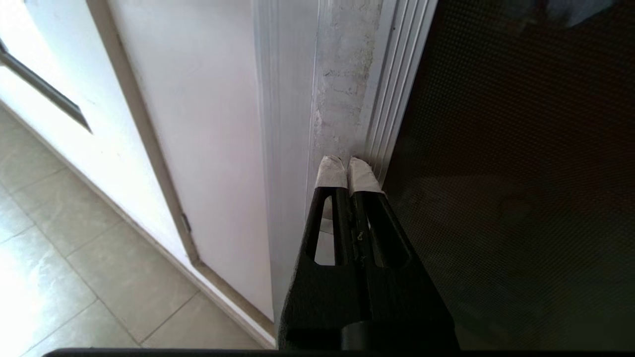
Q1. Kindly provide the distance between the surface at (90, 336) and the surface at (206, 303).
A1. 0.44 metres

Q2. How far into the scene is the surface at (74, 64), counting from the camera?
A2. 0.82 metres

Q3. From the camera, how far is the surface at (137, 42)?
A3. 0.63 metres

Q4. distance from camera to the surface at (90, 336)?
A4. 1.25 metres

